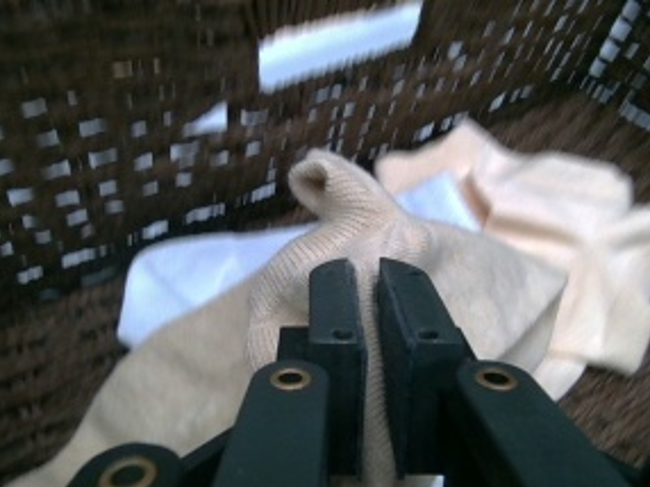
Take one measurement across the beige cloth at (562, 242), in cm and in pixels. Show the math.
True size: about 13.7 cm
Edges: (466, 120), (647, 348)
Apparent size = sqrt((647 - 466)^2 + (348 - 120)^2) = 291 px
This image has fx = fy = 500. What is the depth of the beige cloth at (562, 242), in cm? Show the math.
Distance = focal length * true size / apparent size = 500 * 13.7 / 291 = 23.5 cm
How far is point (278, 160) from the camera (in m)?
0.210
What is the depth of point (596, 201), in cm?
22.1
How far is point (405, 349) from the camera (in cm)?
8.0
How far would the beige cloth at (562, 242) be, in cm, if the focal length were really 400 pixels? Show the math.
Distance = focal length * true size / apparent size = 400 * 13.7 / 291 = 18.8 cm
